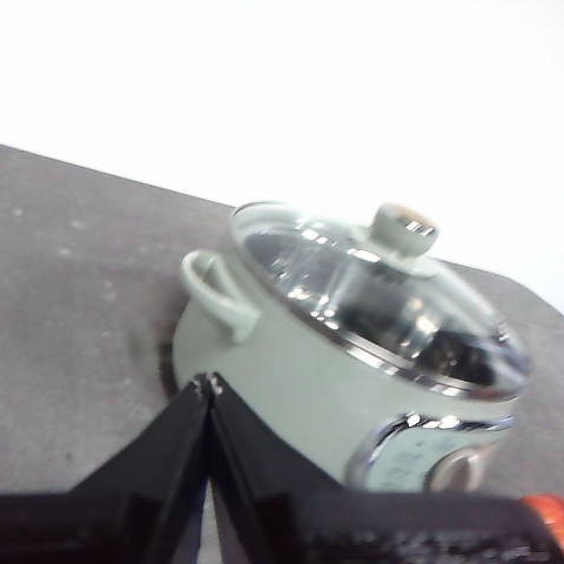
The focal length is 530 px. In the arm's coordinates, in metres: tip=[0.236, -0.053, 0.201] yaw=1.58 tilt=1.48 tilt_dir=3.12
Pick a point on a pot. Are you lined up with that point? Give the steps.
Pot: at (375, 361)
Where the gripper would land if it went straight down: below the picture
Error right in the picture ≈ 0.118 m
Error up in the picture ≈ 0.143 m
Picture right, in the arm's axes = (cos(yaw), sin(yaw)) = (cos(1.58), sin(1.58)) = (-0.009, 1.000)
Picture up, in the arm's axes = (-sin(yaw), cos(yaw)) = (-1.000, -0.009)
Move = error right · picture right + error up · picture up = 0.118 · (-0.009, 1.000) + 0.143 · (-1.000, -0.009) = (-0.144, 0.117) m
Target = tip + move = (0.236, -0.053) + (-0.144, 0.117) = (0.092, 0.064) m
Distance to move = √((-0.144)² + 0.117²) = 0.186 m
Lined up (within 0.02 m)? 0.186 ≥ 0.02, so no
